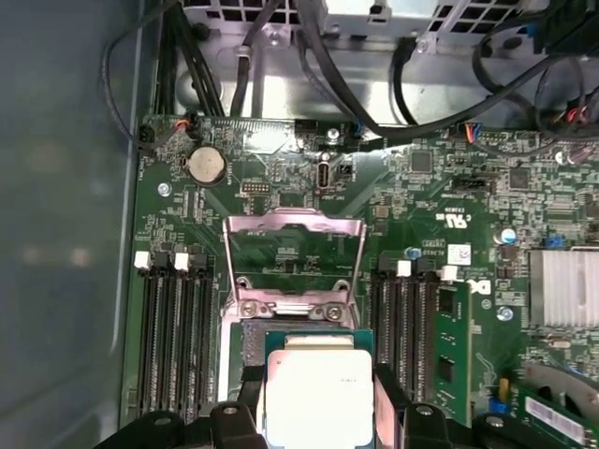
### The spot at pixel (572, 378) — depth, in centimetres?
15.5 cm

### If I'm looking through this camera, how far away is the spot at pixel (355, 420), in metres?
0.146 m

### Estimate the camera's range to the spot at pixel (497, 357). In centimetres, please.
20.6 cm

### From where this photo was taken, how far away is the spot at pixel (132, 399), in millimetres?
198 mm

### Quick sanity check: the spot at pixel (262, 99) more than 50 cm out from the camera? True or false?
false

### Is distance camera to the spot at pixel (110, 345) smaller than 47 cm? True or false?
true

